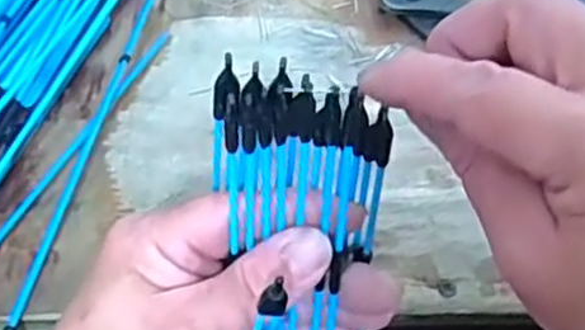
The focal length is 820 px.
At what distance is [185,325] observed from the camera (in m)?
0.242

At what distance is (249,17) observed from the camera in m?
0.423

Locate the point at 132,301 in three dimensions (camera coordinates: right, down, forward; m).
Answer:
(-0.048, 0.041, 0.247)

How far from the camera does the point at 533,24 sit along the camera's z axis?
0.663 ft

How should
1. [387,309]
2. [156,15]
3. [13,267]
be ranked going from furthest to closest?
1. [156,15]
2. [13,267]
3. [387,309]

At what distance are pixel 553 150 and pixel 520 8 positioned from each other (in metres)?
0.040

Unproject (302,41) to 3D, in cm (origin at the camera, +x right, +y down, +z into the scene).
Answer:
(0.5, -6.4, 41.8)

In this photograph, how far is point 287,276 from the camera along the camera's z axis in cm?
25.3

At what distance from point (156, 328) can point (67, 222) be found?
5.03 inches

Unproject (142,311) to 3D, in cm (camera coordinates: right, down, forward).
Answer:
(-4.4, 4.3, 24.5)

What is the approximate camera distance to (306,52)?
41.2 centimetres

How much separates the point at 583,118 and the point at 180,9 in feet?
0.911

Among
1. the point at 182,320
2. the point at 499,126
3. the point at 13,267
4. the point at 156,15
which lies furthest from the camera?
the point at 156,15

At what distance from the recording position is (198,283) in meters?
0.255

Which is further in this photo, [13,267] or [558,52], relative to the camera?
[13,267]

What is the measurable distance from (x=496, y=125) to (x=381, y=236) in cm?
17.6

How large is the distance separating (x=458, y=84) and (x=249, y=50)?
22.7 cm

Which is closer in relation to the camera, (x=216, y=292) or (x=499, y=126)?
(x=499, y=126)

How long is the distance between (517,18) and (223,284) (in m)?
0.117

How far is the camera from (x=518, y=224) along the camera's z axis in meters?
0.204

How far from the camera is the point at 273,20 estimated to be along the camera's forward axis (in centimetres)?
42.3

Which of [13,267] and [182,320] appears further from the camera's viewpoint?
[13,267]

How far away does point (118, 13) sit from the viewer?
413 millimetres
